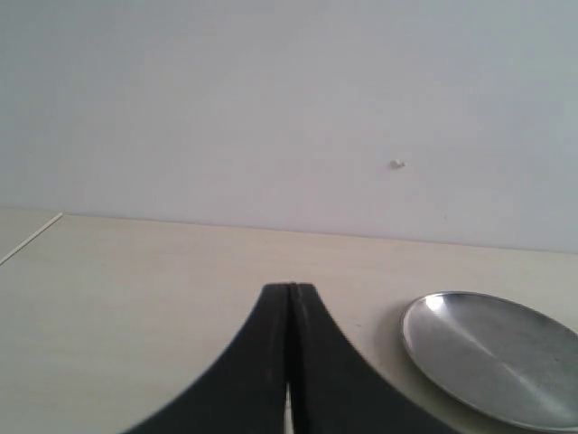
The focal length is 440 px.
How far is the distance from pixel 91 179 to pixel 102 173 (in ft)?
0.07

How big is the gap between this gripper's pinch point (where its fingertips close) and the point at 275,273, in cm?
47.3

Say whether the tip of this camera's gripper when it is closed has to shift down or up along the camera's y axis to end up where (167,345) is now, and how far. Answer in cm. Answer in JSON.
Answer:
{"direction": "down", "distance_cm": 11.5}

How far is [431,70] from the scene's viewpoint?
602 millimetres

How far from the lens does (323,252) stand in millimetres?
652

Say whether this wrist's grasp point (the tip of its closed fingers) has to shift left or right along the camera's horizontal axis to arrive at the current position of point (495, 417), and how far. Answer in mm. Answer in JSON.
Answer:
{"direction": "right", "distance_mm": 169}

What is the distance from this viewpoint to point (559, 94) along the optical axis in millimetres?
612

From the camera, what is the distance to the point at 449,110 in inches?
24.58

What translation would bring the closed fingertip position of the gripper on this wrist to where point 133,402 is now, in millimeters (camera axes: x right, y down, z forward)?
(-131, 141, 257)

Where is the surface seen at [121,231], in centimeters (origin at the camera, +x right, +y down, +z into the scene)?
(-24.8, 5.2, 66.9)

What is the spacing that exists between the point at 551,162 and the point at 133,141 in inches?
24.03

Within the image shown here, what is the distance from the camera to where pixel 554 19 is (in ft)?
1.88

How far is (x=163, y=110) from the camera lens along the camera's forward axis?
2.081 feet

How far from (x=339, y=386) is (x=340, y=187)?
0.61m

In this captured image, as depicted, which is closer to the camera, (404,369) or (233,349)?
(233,349)

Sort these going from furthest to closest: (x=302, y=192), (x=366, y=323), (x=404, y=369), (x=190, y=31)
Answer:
(x=302, y=192) → (x=190, y=31) → (x=366, y=323) → (x=404, y=369)

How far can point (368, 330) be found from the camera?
1.605 feet

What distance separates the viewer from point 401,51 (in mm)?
593

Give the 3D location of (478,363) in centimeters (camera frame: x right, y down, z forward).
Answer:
(19.1, 16.7, 45.0)

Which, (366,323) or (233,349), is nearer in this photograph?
(233,349)

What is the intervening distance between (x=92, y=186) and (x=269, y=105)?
30.3 centimetres

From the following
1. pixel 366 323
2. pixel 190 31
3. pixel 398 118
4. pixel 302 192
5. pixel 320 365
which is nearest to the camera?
pixel 320 365

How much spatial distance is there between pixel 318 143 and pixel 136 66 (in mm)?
272

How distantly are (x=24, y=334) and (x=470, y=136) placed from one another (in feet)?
1.96

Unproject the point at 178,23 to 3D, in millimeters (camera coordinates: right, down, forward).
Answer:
(-142, -227, 585)

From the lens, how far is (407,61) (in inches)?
23.56
